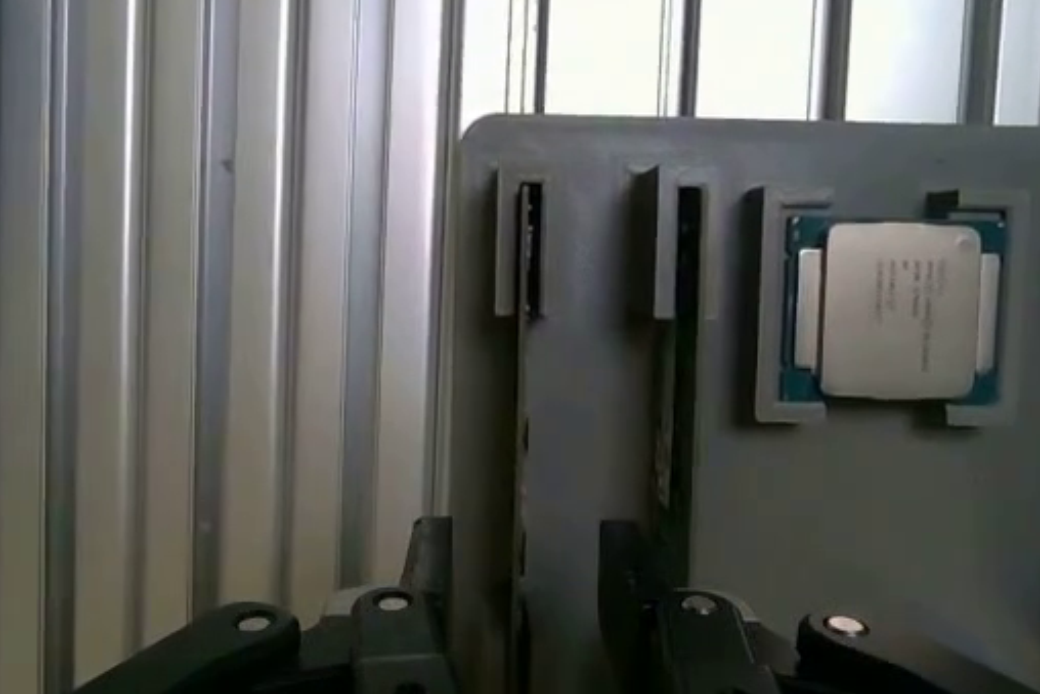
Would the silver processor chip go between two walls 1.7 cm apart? No
